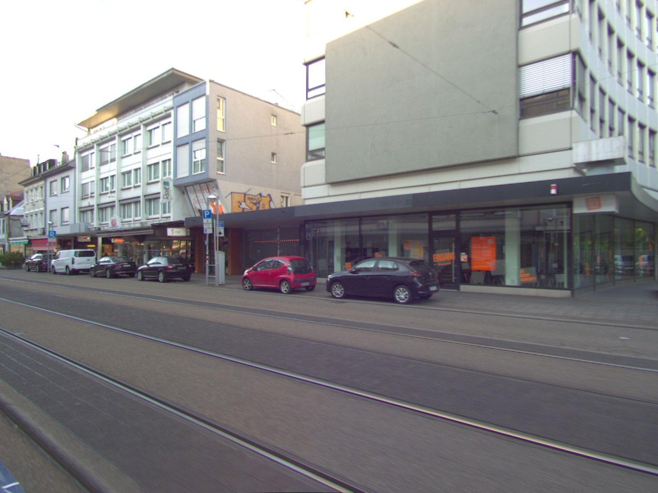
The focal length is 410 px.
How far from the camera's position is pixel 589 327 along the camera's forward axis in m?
9.16

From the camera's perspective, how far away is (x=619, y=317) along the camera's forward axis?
10271 mm

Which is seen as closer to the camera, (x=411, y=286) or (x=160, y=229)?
(x=411, y=286)

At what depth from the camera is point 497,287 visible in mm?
15618

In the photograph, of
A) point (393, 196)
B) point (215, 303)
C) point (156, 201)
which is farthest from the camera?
point (156, 201)

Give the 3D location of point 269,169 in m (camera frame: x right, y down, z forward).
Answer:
(-4.47, -5.68, 30.64)

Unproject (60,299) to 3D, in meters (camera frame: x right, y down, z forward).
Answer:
(-8.52, 1.64, 12.51)

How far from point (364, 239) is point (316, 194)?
4163 millimetres

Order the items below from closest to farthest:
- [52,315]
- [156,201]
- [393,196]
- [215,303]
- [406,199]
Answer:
[52,315], [215,303], [406,199], [393,196], [156,201]

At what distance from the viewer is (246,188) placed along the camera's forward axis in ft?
94.7

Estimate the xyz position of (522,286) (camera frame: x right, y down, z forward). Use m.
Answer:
(6.85, 1.40, 15.10)

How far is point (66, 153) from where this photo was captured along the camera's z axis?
141ft

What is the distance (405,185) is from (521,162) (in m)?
4.53

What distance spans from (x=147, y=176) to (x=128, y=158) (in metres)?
3.64

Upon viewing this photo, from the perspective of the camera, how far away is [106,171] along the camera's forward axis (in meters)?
36.6

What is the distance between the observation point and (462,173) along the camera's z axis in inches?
645

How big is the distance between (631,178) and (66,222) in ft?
156

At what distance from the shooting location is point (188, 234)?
27121 mm

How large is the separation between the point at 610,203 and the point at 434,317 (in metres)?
6.52

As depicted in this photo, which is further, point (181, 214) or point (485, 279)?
point (181, 214)

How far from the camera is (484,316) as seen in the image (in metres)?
10.6

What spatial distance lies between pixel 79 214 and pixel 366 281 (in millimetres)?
37676

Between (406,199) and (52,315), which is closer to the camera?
(52,315)
